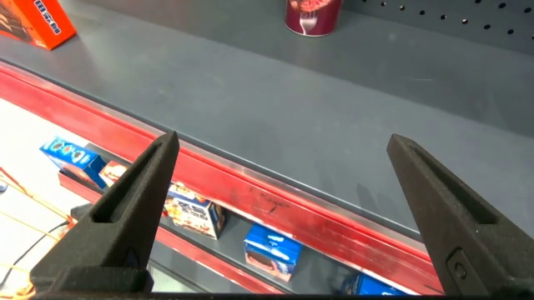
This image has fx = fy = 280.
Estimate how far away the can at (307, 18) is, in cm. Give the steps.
Physical span ≈ 6.4 cm
Edges: (285, 18), (337, 18)
Span in pixels = 337 - 285 = 52 px
Depth = focal length · physical span / span in pixels = 280 · 6.4 / 52 = 34.5 cm
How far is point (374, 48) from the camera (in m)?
0.33
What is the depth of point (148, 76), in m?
0.28
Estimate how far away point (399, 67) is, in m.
0.31
